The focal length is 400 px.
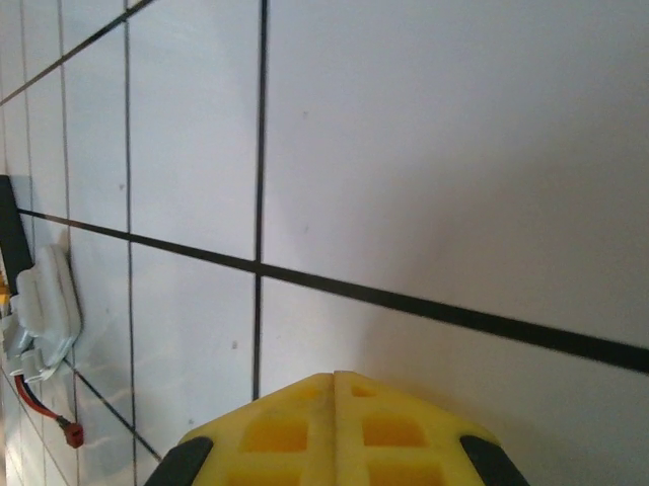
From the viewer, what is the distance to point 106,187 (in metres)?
0.207

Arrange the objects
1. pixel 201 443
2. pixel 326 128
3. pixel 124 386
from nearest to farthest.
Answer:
pixel 201 443, pixel 326 128, pixel 124 386

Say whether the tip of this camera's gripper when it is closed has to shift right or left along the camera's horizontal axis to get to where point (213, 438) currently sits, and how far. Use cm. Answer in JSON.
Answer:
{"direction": "left", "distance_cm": 2.0}

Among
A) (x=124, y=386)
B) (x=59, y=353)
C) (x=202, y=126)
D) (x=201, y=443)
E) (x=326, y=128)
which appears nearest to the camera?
(x=201, y=443)

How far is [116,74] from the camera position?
0.624 feet

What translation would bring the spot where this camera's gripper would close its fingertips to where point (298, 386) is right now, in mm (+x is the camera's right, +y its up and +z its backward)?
(-7, 6, 11)

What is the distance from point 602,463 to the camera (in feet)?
0.211

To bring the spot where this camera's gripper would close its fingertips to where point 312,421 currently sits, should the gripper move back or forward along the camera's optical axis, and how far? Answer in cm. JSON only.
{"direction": "back", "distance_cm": 2.4}

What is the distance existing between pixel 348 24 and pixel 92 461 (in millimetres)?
293

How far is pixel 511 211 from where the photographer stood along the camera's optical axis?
0.235 ft

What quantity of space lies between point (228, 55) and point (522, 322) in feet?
0.376

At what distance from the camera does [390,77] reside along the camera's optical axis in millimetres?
87

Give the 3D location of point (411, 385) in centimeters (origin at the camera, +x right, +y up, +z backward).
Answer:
(1.9, -3.1, -8.8)

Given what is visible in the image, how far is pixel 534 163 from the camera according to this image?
6.8 cm

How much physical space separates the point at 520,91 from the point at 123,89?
0.589ft

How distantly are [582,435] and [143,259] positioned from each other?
17.2cm

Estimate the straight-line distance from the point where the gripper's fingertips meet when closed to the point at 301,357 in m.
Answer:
0.021

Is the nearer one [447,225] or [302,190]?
[447,225]

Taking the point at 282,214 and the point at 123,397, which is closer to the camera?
the point at 282,214

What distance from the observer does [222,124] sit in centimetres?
13.2

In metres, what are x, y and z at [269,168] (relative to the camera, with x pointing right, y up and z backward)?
(-0.016, 0.023, -0.117)

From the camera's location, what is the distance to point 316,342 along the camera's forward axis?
0.354ft

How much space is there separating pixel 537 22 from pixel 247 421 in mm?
84

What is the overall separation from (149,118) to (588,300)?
16.9 centimetres

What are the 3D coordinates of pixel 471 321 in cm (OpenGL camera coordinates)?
(2.9, -1.5, -7.8)

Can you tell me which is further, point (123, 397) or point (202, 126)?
point (123, 397)

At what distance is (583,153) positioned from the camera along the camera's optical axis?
0.208 ft
